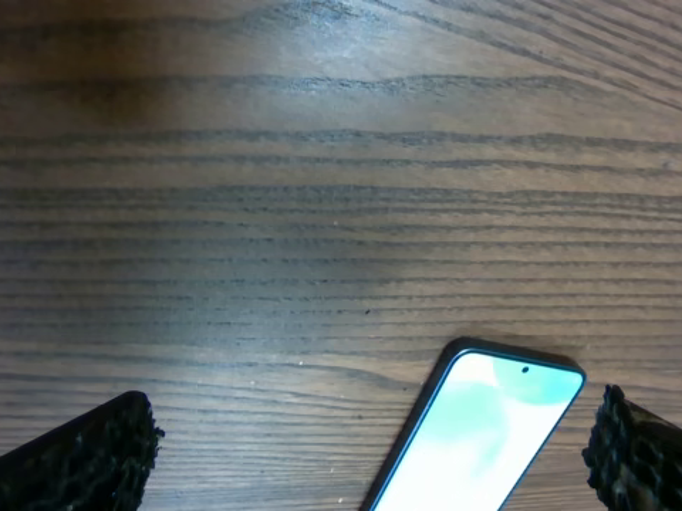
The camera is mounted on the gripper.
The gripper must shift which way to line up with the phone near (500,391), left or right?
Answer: right
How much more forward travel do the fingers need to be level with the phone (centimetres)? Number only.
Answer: 8.6
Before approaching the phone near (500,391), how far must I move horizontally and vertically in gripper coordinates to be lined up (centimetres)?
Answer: right by 5.4; down by 7.1
